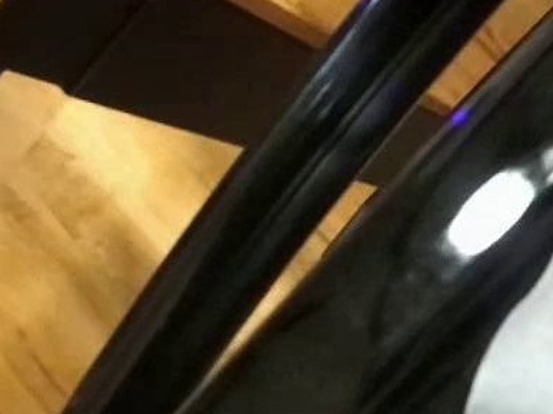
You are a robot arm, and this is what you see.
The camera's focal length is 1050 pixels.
Input: At what distance from the camera does point [260, 17] appear?
Output: 58.7 centimetres
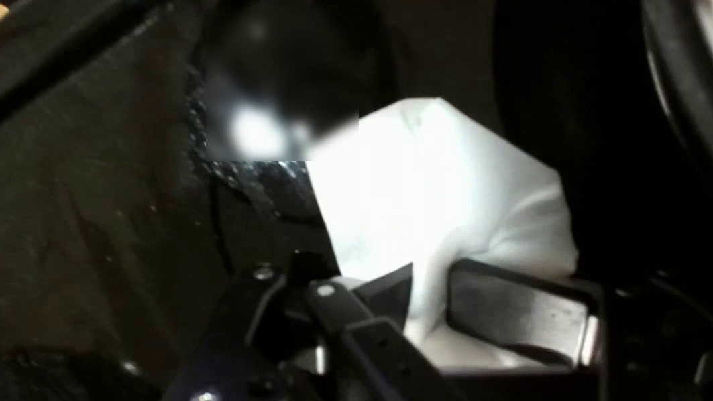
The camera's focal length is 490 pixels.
Input: At what distance from the camera does the napkin located at [436, 188] appear?
Output: 14.5 centimetres
